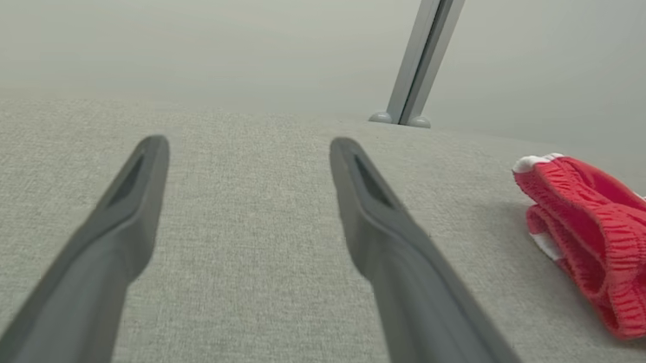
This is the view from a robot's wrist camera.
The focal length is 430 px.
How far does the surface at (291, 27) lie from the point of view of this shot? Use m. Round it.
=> 0.65 m
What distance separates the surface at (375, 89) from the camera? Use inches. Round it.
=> 29 in
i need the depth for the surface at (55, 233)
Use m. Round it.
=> 0.23 m
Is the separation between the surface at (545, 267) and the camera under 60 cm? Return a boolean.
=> true
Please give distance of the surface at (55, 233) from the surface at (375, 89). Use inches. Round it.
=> 23 in
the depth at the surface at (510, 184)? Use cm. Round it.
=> 38 cm
